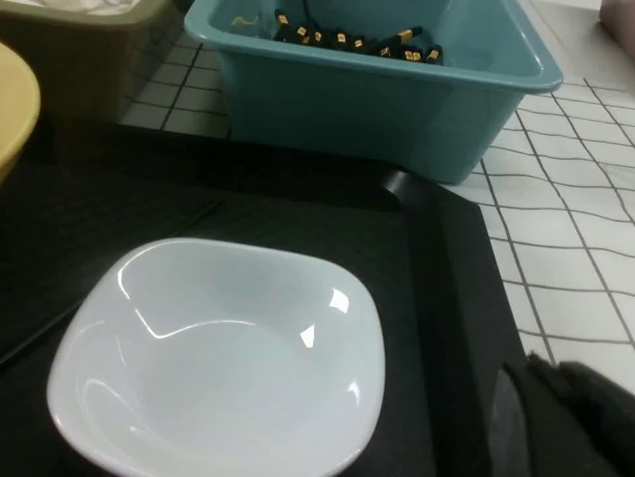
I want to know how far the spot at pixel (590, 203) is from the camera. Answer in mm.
425 mm.
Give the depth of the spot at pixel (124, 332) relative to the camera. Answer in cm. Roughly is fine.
25 cm.
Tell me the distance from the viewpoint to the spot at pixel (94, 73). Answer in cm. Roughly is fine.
38 cm.
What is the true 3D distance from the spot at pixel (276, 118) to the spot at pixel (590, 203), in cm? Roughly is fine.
23 cm.
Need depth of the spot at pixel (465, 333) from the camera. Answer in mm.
269 mm.
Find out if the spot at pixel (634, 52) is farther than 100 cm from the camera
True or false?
False.
